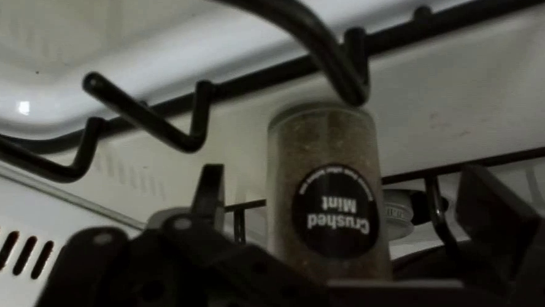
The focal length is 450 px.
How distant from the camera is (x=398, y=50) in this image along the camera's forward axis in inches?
5.64

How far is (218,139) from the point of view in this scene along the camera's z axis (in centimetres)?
19.7

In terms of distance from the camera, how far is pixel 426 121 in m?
0.18

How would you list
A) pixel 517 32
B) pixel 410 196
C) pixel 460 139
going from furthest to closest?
pixel 410 196
pixel 460 139
pixel 517 32

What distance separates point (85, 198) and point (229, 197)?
3.42 inches

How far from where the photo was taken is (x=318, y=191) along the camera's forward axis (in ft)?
0.48

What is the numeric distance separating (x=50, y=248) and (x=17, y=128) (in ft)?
0.26

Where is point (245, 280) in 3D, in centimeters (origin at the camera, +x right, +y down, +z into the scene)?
(-0.5, 2.5, 8.9)

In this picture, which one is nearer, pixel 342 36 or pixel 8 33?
pixel 342 36

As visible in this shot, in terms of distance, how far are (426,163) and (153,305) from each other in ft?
0.49

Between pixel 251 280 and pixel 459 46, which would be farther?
pixel 459 46

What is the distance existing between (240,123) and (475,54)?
0.09 meters

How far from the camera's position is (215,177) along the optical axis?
14.5cm

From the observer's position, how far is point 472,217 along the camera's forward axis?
0.506 feet

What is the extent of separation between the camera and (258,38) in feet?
0.53

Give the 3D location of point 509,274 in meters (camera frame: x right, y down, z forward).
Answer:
(0.070, 0.036, 0.138)

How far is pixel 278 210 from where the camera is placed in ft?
0.50

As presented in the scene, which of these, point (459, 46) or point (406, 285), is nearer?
point (406, 285)

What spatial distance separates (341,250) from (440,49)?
69mm

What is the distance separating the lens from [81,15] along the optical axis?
166 millimetres

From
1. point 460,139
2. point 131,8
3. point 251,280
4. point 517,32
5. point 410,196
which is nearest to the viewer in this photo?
point 251,280

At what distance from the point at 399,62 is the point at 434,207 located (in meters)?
0.11

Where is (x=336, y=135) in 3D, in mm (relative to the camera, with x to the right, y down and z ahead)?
(22, -6, 156)
